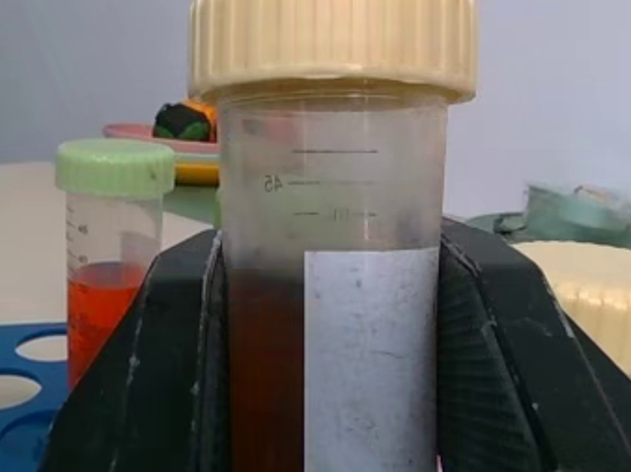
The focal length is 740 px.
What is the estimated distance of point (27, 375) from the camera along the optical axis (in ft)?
0.710

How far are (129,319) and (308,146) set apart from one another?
0.025m

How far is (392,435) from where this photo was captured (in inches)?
3.13

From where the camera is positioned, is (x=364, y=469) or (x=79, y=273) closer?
(x=364, y=469)

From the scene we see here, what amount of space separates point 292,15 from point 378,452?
4.6 cm

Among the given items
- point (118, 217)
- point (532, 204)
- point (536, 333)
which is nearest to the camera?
point (536, 333)

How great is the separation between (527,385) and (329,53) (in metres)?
0.035

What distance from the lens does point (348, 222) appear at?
0.252 feet

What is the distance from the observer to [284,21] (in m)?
0.071

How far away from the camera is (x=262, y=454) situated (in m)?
0.080

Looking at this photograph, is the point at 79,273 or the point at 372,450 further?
the point at 79,273

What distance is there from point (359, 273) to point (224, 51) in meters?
0.027

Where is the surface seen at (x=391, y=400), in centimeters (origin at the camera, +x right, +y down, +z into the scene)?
(0.8, 1.7, 7.9)

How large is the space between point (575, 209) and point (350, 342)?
435 mm

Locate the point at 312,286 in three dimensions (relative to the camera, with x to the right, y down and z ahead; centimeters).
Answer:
(0.0, 0.5, 7.7)

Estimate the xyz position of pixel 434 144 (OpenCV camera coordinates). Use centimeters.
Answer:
(1.3, -1.0, 8.2)

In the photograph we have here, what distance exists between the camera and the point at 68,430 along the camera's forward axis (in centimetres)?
6.1

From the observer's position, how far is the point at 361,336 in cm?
7.7

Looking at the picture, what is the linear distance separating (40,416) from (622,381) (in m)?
0.167

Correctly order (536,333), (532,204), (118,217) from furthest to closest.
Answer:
(532,204), (118,217), (536,333)

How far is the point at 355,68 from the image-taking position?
0.233 ft

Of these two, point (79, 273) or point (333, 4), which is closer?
point (333, 4)

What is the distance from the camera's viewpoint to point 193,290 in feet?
0.245
